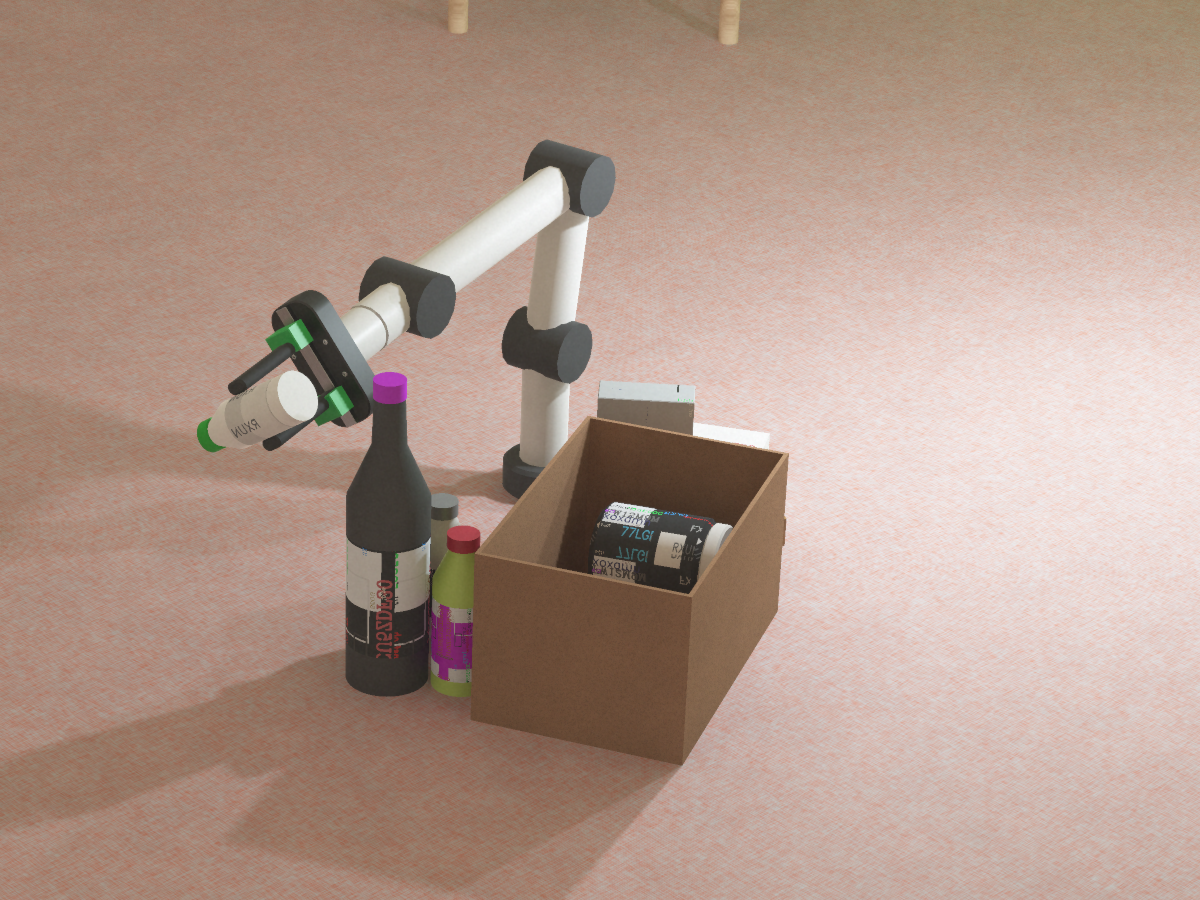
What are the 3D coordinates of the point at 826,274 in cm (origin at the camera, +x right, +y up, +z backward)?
(26.8, 20.8, -387.5)

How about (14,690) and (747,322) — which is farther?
(747,322)

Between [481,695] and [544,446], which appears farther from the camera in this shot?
[544,446]

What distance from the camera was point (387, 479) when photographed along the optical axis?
2.888 metres

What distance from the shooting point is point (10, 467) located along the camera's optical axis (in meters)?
3.349

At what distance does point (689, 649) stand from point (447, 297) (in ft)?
1.500

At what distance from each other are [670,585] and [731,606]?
0.306ft

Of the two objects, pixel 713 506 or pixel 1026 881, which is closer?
pixel 1026 881

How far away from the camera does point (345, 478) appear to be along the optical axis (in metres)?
3.356

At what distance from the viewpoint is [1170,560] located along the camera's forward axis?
10.714ft

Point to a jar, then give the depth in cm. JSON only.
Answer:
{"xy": [654, 546], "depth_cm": 303.2}

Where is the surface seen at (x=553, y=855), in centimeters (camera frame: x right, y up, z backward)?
(-3.9, -34.1, -275.2)

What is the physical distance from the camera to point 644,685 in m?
2.865

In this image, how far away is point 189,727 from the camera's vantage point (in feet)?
9.555

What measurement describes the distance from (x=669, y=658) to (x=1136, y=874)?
1.437ft

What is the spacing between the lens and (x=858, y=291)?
12.579 feet

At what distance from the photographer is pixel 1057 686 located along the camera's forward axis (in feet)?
9.958

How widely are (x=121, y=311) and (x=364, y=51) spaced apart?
91.8 centimetres
